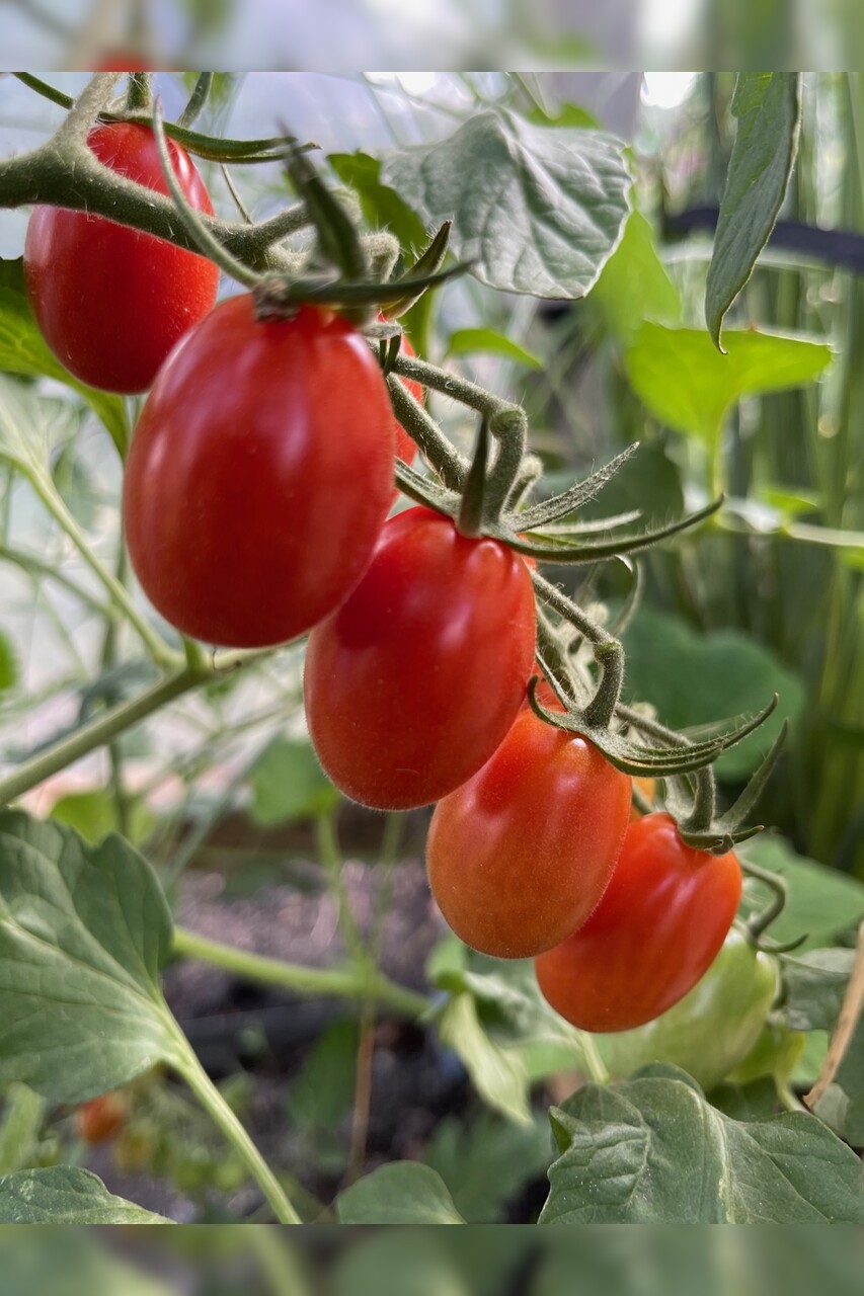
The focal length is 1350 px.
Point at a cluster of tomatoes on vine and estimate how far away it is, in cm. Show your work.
Location: (369, 608)
Endpoints: (70, 213), (666, 1003)
Size in the image = √((666 − 70)² + (1003 − 213)²) = 990 px
Physical size ≈ 12.3 cm
Distance from the camera = focal length × physical size ÷ size in the image = 1350 × 12.3 ÷ 990 = 16.8 cm
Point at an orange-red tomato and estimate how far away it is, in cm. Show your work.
Location: (258, 475)
Endpoints: (217, 643), (305, 306)
Size in the image = √((305 − 217)² + (643 − 306)²) = 348 px
Physical size ≈ 3.7 cm
Distance from the camera = focal length × physical size ÷ size in the image = 1350 × 3.7 ÷ 348 = 14.4 cm
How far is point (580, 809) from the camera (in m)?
0.188
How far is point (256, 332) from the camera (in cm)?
14.2
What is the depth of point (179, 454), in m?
0.142
